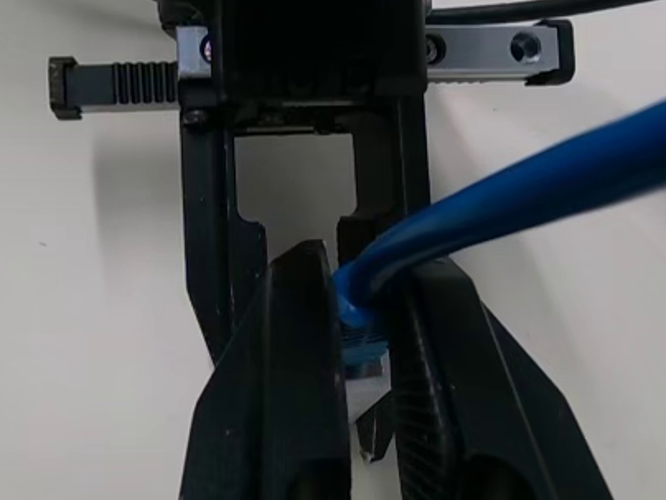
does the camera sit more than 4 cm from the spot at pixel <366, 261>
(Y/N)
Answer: Y
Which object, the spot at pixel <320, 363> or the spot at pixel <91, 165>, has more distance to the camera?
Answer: spot at pixel <91, 165>
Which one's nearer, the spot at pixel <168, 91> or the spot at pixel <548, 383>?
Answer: spot at pixel <548, 383>
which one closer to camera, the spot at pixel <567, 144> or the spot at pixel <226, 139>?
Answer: spot at pixel <567, 144>
